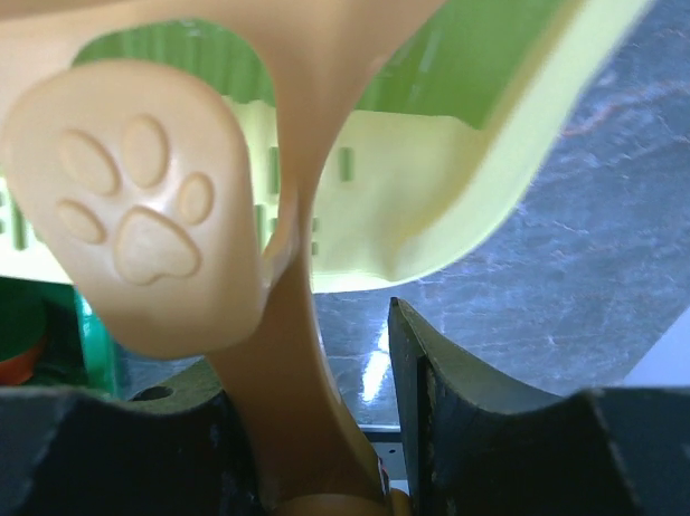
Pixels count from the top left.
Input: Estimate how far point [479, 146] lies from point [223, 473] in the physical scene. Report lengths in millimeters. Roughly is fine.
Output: They're about 117 mm apart.
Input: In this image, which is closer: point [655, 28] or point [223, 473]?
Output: Point [223, 473], it seems.
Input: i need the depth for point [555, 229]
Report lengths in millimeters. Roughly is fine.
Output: It's 292 mm away.
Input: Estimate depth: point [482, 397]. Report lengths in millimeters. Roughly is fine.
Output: That's 71 mm.
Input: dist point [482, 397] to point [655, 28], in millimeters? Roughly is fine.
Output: That's roughly 246 mm.
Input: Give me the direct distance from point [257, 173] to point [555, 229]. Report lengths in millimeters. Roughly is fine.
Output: My estimate is 223 mm.
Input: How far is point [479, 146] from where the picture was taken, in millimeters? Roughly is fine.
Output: Roughly 138 mm from the viewpoint.
